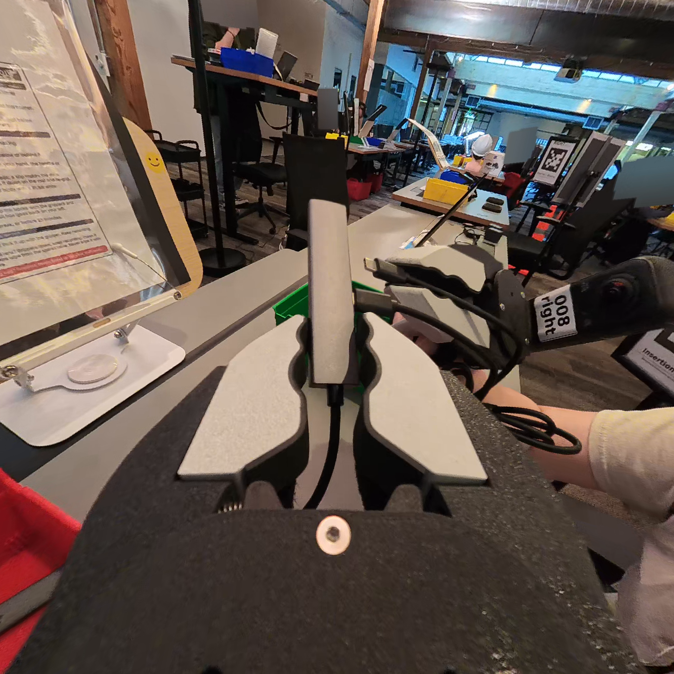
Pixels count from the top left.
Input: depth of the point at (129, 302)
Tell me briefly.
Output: The depth of the point at (129, 302) is 37.3cm.
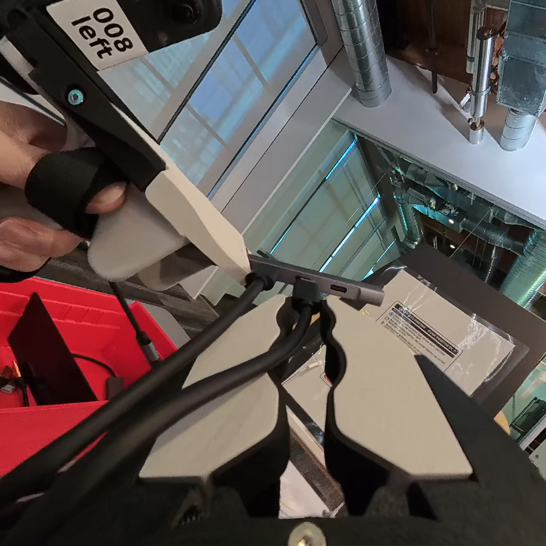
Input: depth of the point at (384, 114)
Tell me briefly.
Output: The depth of the point at (384, 114) is 329.3cm.
